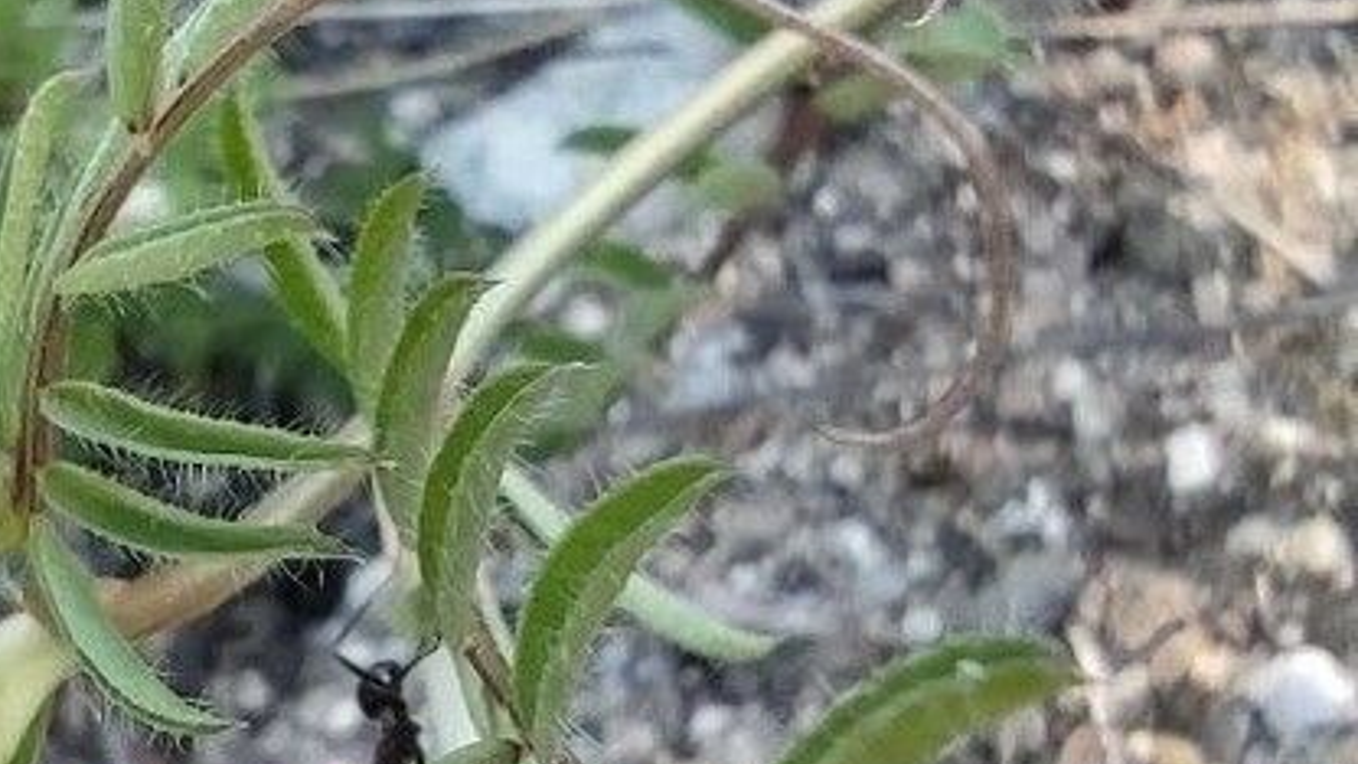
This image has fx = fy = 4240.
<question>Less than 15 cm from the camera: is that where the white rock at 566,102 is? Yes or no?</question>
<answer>No.</answer>
